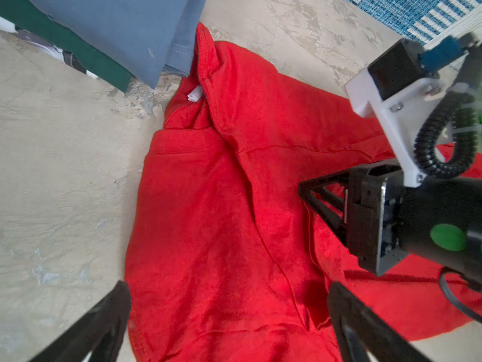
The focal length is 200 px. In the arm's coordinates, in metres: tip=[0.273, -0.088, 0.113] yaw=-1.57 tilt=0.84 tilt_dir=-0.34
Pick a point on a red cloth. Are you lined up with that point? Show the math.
Red cloth: at (235, 260)
Spot straight below the gripper: (191, 271)
Error right in the picture ~ 0.038 m
Error up in the picture ~ 0.007 m
Picture right, in the arm's axes = (cos(yaw), sin(yaw)) = (cos(-1.57), sin(-1.57)) = (0.001, -1.000)
Picture up, in the arm's axes = (-sin(yaw), cos(yaw)) = (1.000, 0.001)
Move = error right * picture right + error up * picture up = 0.038 * (0.001, -1.000) + 0.007 * (1.000, 0.001) = (0.007, -0.038) m
Goal = tip + move = (0.273, -0.088) + (0.007, -0.038) = (0.280, -0.126) m
Length of the move = sqrt(0.007**2 + (-0.038)**2) = 0.039 m
Lined up (within 0.02 m)? 0.039 >= 0.02, so no
